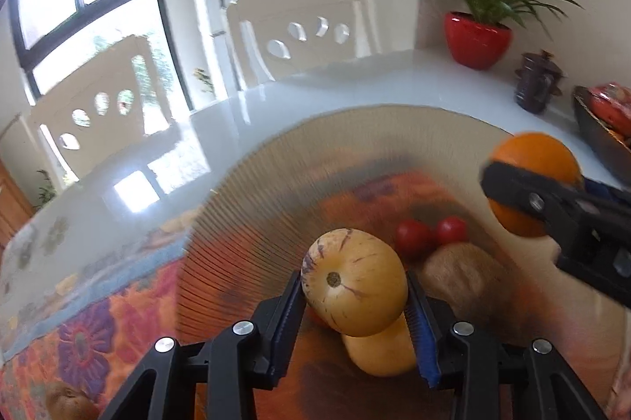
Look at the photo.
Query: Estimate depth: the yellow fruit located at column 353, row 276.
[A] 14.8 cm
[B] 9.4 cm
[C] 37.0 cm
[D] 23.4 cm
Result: [B] 9.4 cm
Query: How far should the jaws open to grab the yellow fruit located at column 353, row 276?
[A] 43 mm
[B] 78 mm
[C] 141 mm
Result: [A] 43 mm
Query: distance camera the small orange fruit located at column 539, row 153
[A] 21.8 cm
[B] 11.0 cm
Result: [B] 11.0 cm
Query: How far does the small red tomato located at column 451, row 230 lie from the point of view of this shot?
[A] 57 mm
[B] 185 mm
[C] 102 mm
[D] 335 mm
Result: [B] 185 mm
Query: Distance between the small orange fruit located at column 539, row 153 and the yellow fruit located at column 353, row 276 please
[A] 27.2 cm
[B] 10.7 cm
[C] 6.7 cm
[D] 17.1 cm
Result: [B] 10.7 cm
